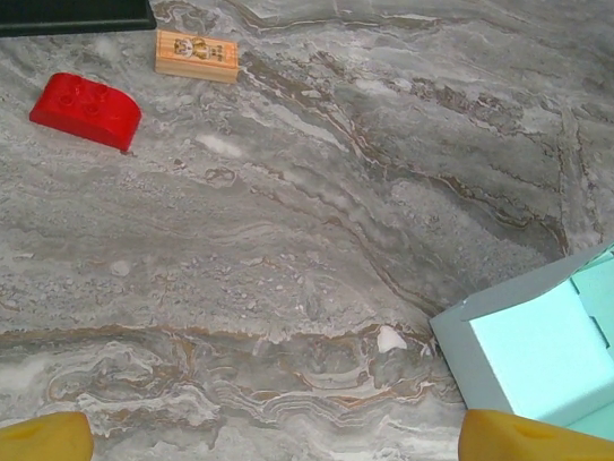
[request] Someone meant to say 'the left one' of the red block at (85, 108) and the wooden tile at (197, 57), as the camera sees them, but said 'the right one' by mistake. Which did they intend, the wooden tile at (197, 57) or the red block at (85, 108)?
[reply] the red block
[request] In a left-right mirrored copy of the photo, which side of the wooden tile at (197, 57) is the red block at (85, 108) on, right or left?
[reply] right
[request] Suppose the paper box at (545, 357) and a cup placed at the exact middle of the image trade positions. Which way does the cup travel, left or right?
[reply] right
